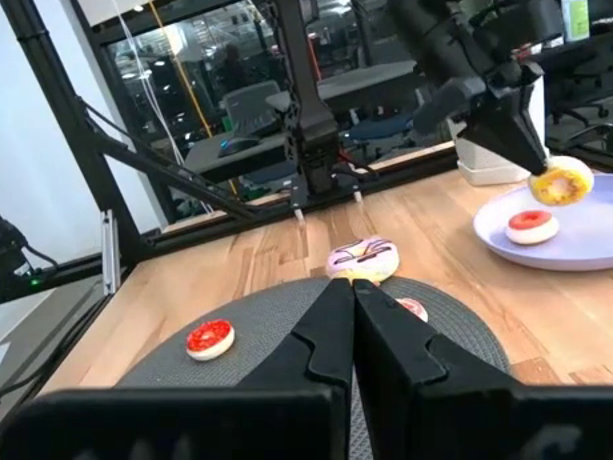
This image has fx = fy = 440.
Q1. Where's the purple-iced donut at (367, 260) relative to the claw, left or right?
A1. Right.

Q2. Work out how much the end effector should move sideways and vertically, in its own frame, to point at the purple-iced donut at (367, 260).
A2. 4.6 cm to the right and 14.9 cm down.

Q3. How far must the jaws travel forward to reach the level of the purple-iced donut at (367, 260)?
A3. 33.0 cm.

